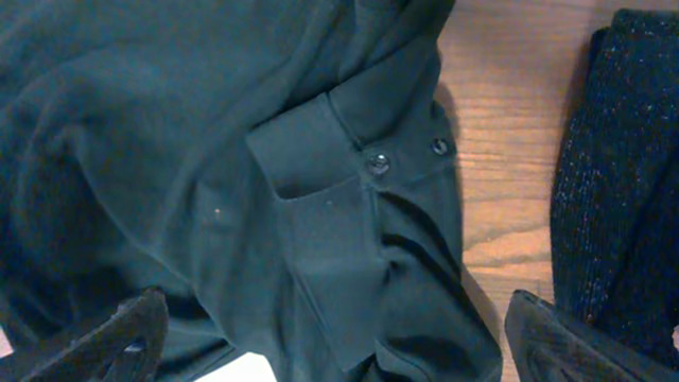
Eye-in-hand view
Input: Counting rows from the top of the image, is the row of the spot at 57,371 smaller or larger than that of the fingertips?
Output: The row number is larger for the spot at 57,371.
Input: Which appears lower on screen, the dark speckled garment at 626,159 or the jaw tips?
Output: In the 2D image, the jaw tips appear lower than the dark speckled garment at 626,159.
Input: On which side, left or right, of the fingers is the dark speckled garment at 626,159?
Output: The answer is right.
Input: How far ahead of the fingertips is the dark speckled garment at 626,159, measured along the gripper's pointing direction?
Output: 148 millimeters in the pointing direction.
